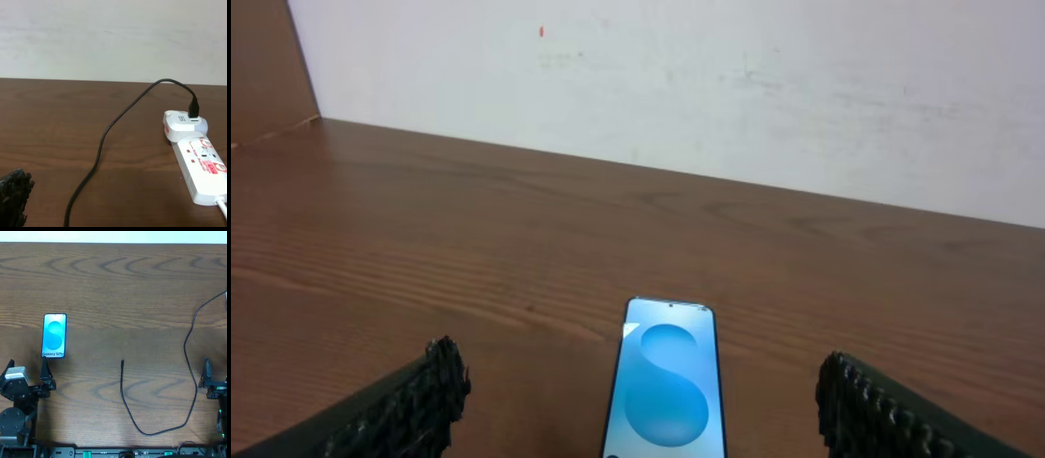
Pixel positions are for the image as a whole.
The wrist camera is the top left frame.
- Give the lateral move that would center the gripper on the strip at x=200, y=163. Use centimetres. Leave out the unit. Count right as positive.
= 11.0
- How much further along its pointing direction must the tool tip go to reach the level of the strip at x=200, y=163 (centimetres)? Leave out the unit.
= 17.4
